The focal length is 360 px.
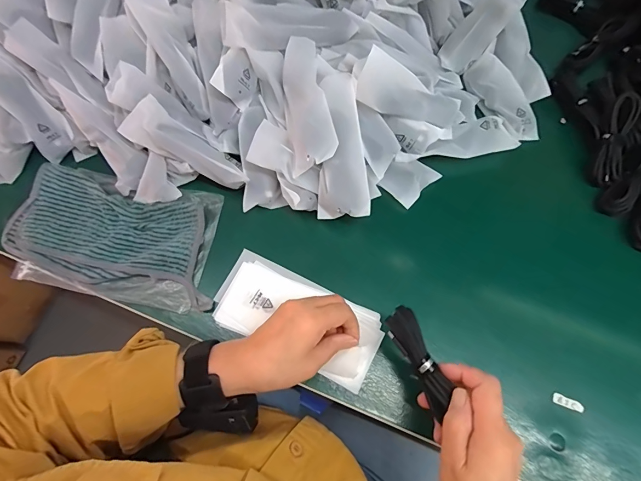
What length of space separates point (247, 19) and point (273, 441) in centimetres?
42.8

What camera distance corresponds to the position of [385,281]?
0.43 meters

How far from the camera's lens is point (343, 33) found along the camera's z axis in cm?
41.9

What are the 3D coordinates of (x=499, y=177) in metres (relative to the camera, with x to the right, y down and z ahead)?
(0.216, -0.076, 0.431)

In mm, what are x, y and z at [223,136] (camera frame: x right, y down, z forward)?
(-119, -129, 440)

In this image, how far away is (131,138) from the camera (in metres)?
0.41

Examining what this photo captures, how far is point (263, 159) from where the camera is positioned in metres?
0.40

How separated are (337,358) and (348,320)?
43 mm

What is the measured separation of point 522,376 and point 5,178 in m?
0.65

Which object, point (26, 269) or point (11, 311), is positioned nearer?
point (26, 269)

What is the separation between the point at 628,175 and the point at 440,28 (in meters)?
0.30

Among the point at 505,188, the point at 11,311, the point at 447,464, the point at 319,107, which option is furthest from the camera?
the point at 11,311

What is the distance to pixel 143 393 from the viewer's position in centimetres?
29.8

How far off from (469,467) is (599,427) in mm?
189

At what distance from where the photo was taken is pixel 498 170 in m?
0.43

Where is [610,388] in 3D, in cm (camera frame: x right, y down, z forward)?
(29.2, 15.0, 36.0)

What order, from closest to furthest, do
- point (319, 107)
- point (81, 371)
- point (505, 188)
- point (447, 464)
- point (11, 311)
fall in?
point (447, 464)
point (81, 371)
point (319, 107)
point (505, 188)
point (11, 311)

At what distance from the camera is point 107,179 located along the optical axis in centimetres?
46.0

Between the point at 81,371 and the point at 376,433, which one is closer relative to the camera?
the point at 81,371

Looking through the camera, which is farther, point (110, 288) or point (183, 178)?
point (183, 178)

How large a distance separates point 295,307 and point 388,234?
167 millimetres

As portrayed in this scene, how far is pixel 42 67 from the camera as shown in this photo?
0.46 m

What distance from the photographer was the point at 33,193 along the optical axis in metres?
0.43
